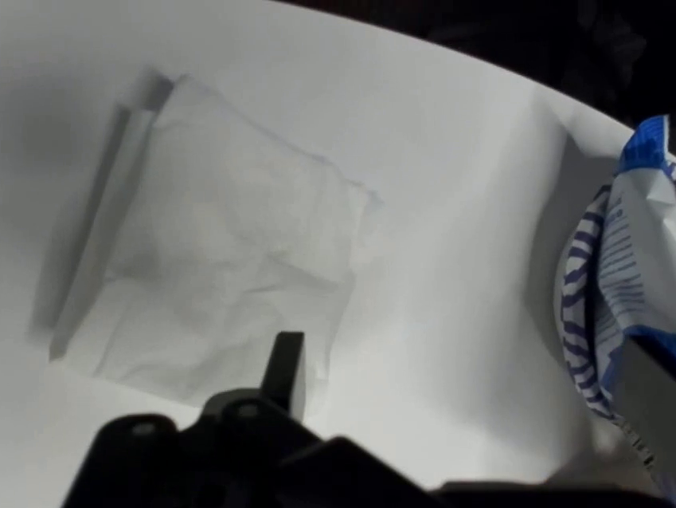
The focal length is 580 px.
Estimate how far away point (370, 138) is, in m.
0.26
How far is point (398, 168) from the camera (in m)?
0.27
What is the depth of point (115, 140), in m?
0.20
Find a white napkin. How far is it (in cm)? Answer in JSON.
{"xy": [226, 272], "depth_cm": 22.4}
